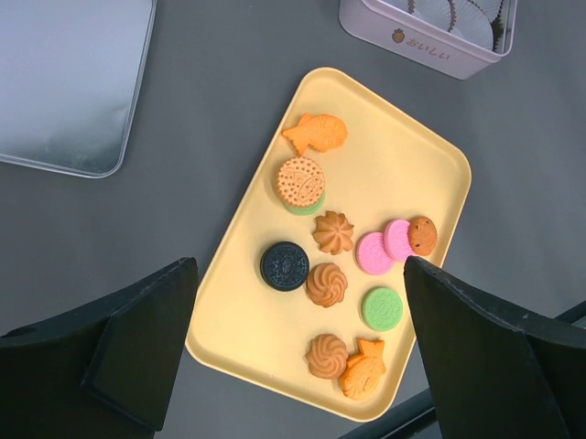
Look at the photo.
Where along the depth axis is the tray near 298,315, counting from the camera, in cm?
33.7 centimeters
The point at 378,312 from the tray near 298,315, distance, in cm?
8.2 centimeters
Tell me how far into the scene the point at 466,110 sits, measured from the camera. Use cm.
42.1 centimeters
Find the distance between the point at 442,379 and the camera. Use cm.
10.8 centimeters
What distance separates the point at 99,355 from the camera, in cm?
7.9 centimeters
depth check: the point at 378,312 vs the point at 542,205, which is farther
the point at 542,205
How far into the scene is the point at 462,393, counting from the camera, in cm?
9.5 centimeters
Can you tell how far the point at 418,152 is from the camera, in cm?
39.3 centimeters
